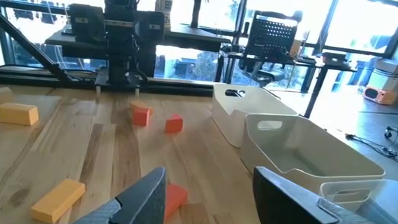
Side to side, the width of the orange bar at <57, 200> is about 3.2 cm.
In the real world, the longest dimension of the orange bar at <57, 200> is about 6.4 cm.
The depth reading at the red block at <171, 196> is 32.5 cm.
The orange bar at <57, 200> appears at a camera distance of 28.9 cm.
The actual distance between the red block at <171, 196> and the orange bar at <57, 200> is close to 13.9 cm.
